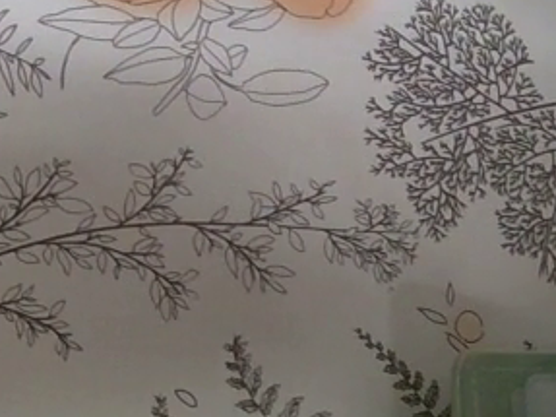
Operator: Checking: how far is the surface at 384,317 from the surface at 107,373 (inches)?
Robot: 2.5 in
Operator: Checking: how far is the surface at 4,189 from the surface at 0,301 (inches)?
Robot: 0.9 in
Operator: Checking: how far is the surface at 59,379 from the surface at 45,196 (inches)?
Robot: 1.4 in
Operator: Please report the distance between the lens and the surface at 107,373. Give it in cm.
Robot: 14.4 cm
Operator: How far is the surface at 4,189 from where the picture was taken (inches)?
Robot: 5.6 in
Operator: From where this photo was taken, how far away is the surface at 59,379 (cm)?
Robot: 14.0 cm
